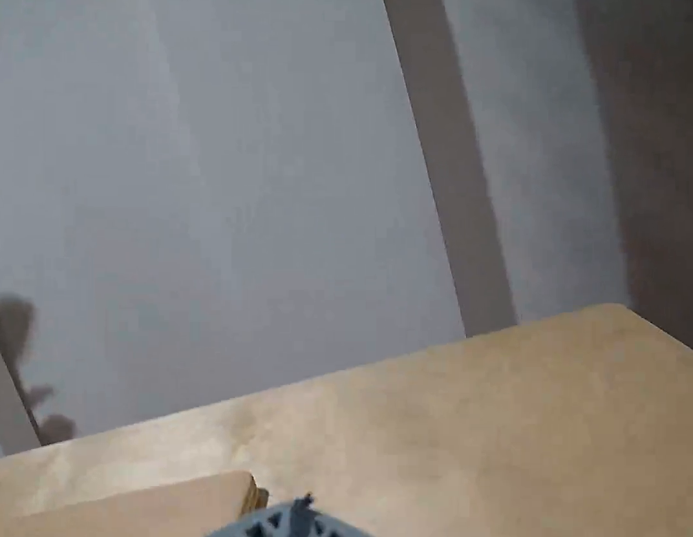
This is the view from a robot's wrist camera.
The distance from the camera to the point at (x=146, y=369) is 1.76 meters.
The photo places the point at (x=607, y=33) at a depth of 1.59 meters.
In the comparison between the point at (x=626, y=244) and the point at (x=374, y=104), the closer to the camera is the point at (x=374, y=104).
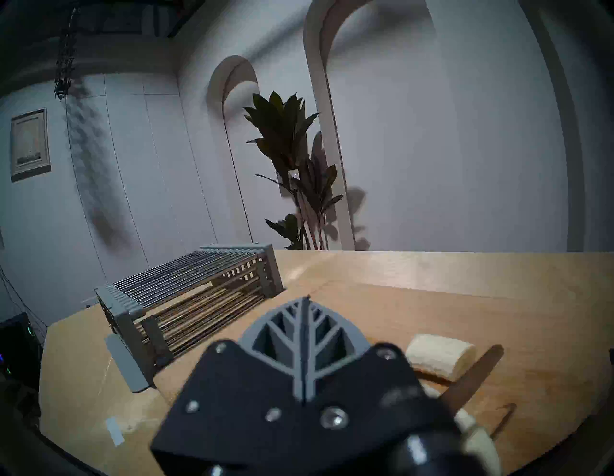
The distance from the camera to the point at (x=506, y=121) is 0.90 meters.
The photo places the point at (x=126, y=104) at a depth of 1.96 meters.
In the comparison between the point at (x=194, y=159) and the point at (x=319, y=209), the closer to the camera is the point at (x=319, y=209).
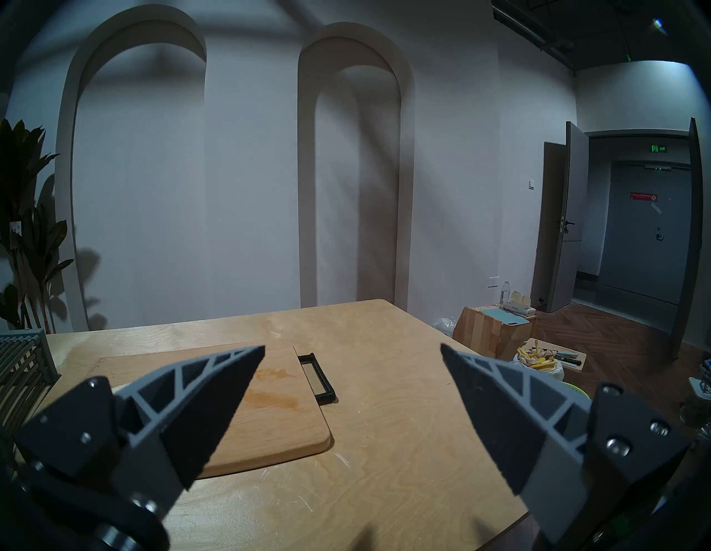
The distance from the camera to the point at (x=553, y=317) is 2.65 meters.
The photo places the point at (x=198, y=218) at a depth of 1.51 meters.
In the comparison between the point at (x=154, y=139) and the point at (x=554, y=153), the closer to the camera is the point at (x=154, y=139).
